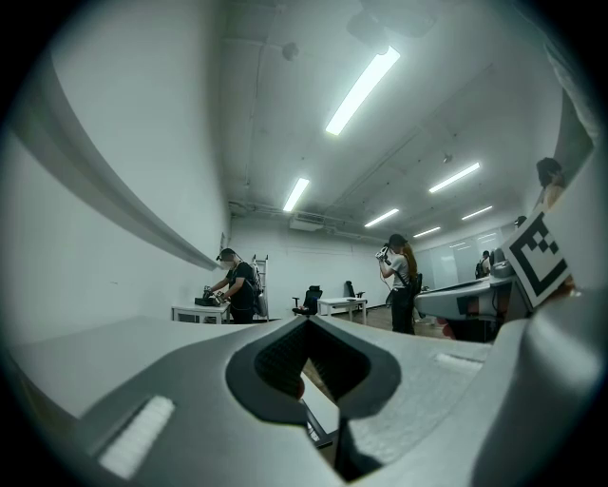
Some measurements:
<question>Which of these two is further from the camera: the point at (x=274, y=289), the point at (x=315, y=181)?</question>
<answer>Looks like the point at (x=274, y=289).</answer>
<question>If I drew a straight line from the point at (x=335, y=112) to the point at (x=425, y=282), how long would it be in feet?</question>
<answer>23.5 feet or so.</answer>
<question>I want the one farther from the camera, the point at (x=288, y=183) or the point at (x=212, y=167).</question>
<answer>The point at (x=288, y=183) is farther.</answer>
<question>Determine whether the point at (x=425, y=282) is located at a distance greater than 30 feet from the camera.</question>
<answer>nope</answer>
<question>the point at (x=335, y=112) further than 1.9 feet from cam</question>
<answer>yep</answer>
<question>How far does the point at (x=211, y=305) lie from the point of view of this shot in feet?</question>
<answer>About 5.1 feet.</answer>
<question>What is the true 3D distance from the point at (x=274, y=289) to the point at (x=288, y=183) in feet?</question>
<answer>Around 9.2 feet.</answer>
